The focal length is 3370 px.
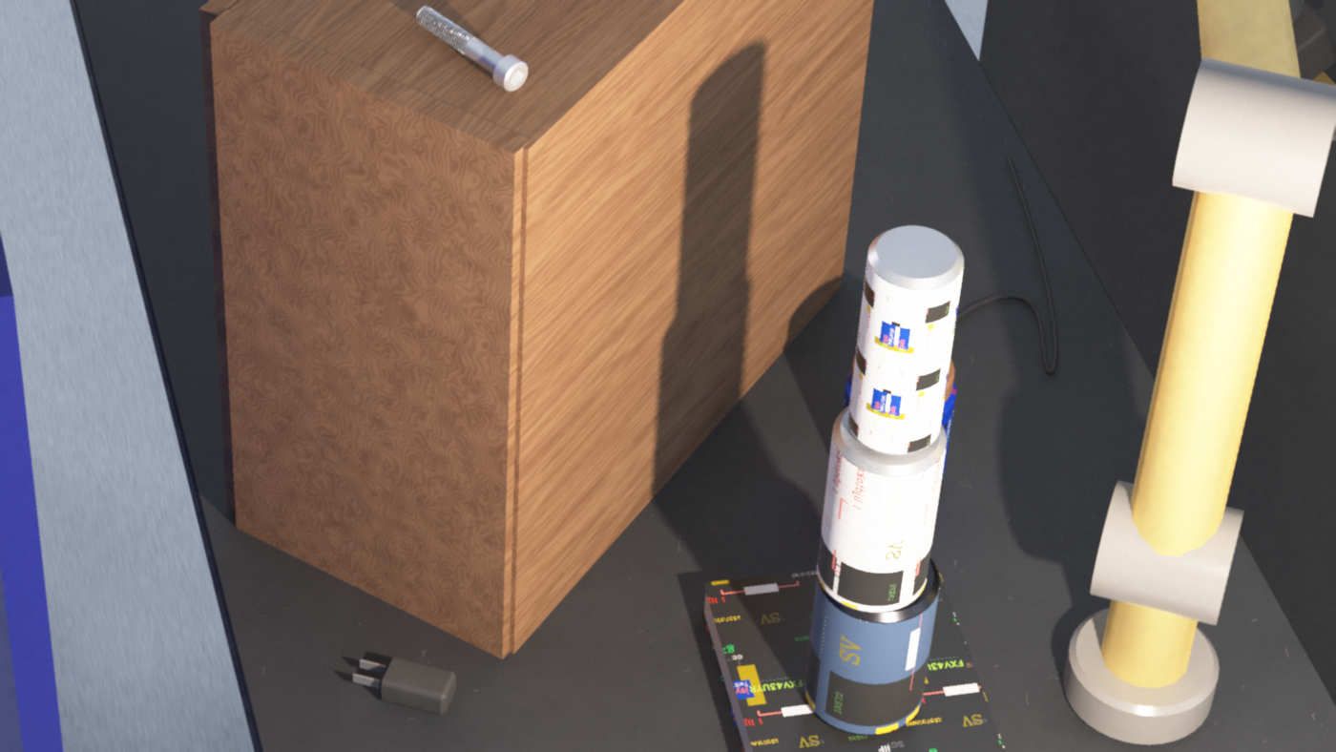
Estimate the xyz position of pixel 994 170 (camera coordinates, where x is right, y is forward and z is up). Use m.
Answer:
(0.246, 2.535, 0.155)

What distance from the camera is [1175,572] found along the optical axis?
203.2 cm

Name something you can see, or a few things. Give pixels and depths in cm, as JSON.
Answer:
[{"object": "charger", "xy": [411, 684], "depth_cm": 210.2}]

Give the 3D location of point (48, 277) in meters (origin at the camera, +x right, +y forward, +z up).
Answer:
(-0.619, 3.365, 0.099)

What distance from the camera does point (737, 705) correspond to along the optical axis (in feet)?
6.922

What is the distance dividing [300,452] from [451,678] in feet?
0.568

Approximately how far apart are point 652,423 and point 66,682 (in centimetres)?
95.8

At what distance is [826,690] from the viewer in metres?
2.063

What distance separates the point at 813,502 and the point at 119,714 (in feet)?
3.018

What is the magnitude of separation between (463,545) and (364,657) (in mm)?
108

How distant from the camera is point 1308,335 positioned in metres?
2.629

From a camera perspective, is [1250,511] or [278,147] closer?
[278,147]

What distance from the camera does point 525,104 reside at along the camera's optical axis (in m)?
1.900

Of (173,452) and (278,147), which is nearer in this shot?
(278,147)

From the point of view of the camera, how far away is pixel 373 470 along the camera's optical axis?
210.4 centimetres

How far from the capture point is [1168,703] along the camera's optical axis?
2.101 metres

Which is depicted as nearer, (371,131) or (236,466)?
(371,131)

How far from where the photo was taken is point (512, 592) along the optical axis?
6.936 ft
